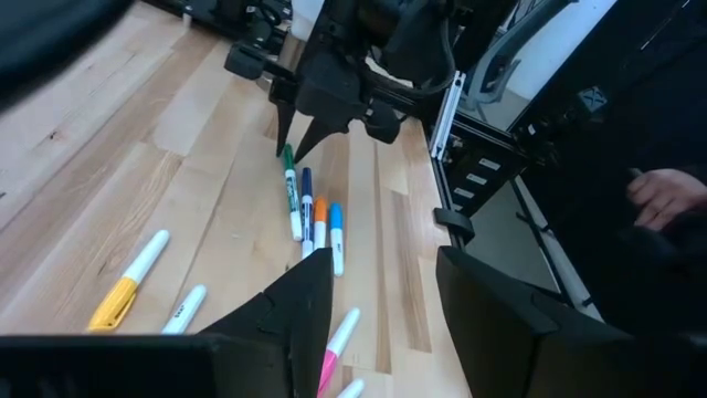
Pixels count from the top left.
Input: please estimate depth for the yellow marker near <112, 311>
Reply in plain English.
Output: It's about 229 mm away.
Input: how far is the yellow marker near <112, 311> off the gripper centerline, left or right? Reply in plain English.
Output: 168 mm left, roughly.
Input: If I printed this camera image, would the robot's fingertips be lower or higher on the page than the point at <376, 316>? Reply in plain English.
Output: In the camera image, the robot's fingertips appear higher than the point at <376, 316>.
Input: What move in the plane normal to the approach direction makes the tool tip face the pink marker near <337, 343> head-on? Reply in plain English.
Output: Just 25 mm left and 144 mm down.
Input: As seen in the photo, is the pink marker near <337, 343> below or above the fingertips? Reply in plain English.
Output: The pink marker near <337, 343> appears below the fingertips in the photo.
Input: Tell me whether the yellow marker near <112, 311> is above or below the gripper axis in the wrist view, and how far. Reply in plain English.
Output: 89 mm down in the tool frame.
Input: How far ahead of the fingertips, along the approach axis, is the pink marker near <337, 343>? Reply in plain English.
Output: 129 mm ahead.
